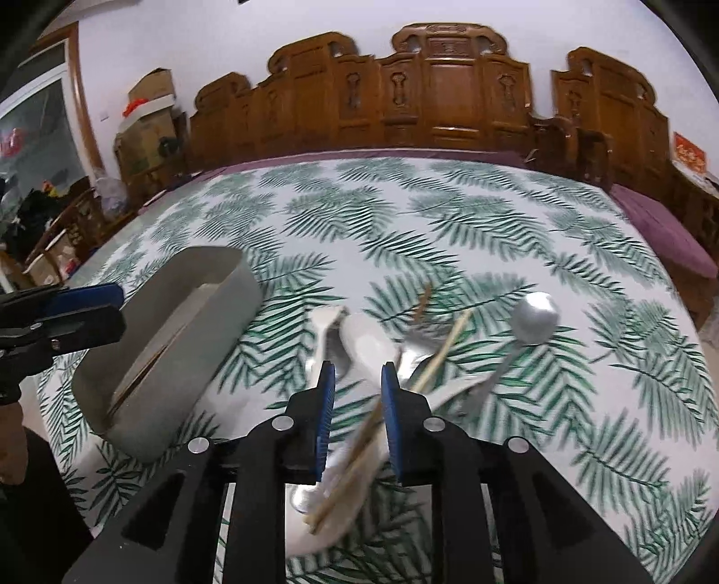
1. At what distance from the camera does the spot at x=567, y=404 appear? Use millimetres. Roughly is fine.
about 143 mm
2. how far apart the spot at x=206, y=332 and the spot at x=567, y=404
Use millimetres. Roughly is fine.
about 274 mm
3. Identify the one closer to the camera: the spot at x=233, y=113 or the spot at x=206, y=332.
the spot at x=206, y=332
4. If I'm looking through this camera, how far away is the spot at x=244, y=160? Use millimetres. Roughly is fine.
about 1433 mm
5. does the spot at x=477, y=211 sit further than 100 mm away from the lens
yes
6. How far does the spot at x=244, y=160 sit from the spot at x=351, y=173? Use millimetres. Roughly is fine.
about 1284 mm
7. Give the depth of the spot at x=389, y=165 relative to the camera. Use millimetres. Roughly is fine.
about 539 mm
